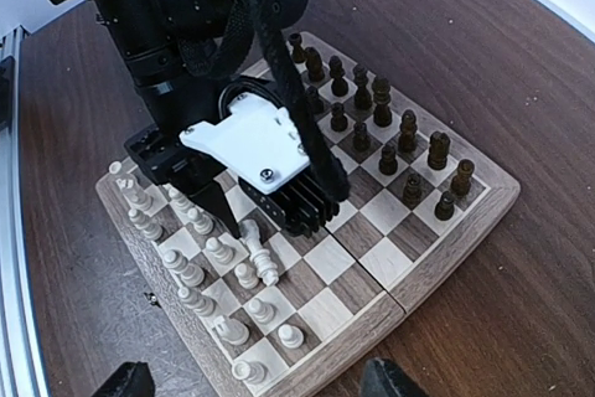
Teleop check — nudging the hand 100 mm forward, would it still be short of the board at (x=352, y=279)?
yes
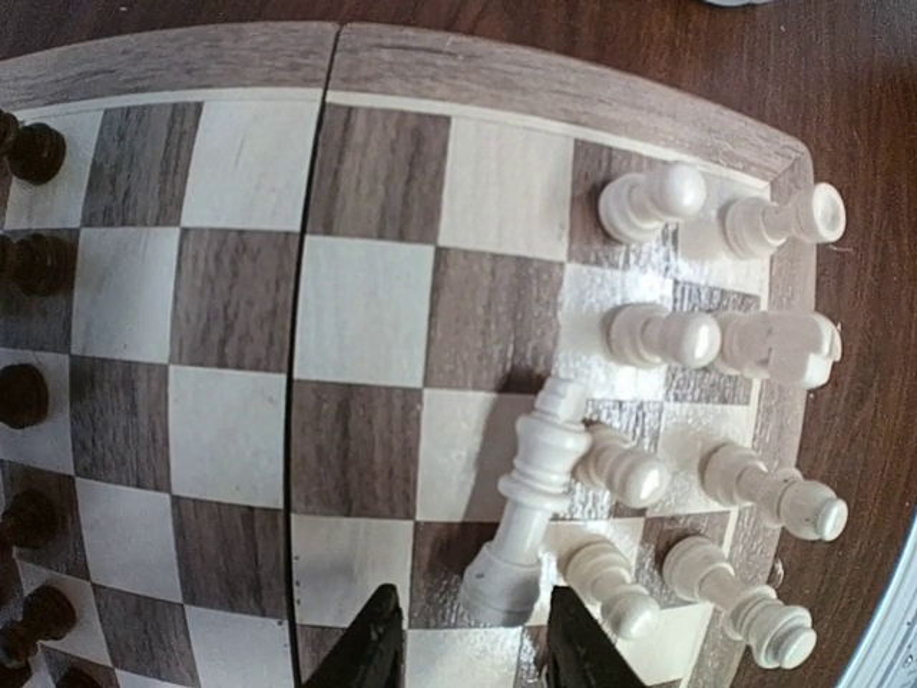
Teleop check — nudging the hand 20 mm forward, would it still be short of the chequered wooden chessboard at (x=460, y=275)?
yes
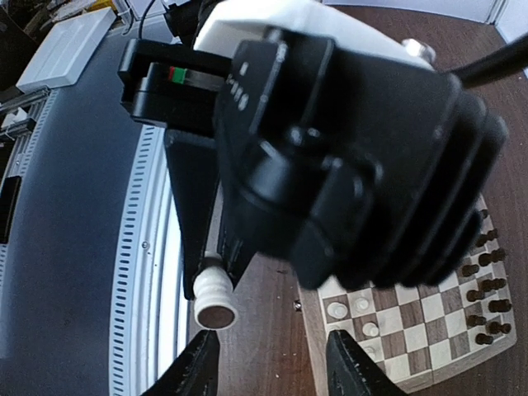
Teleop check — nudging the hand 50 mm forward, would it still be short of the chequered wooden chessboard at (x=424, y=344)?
yes
